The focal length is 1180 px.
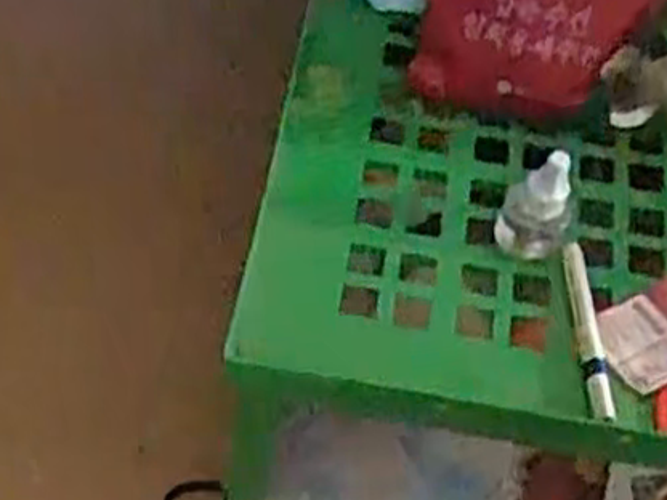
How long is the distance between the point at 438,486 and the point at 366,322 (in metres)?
0.215

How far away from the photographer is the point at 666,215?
2.744 ft

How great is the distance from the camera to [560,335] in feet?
2.541

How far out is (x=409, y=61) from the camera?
85.5cm

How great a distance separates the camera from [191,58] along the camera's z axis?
1.143 m

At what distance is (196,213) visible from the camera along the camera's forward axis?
127.5 cm

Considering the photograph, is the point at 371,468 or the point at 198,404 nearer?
the point at 371,468

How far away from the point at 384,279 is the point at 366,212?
64 mm

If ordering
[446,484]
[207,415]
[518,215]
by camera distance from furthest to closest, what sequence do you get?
[207,415] > [446,484] > [518,215]

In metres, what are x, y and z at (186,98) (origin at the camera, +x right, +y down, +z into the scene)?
(-0.147, -0.152, 1.185)

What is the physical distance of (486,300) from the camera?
30.89 inches

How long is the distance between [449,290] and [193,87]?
1.670 ft

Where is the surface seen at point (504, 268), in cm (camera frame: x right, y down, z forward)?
(11.2, 1.3, 79.7)

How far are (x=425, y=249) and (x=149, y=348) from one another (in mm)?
558

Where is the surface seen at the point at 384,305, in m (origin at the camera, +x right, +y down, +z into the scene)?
(0.033, 0.036, 0.779)

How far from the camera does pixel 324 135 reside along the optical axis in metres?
0.857

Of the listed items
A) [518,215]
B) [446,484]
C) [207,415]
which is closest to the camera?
[518,215]

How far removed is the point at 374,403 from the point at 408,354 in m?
0.040

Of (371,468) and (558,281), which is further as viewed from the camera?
(371,468)

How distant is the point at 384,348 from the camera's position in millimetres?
751

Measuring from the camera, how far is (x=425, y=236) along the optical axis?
2.683 feet

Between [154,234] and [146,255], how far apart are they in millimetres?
26
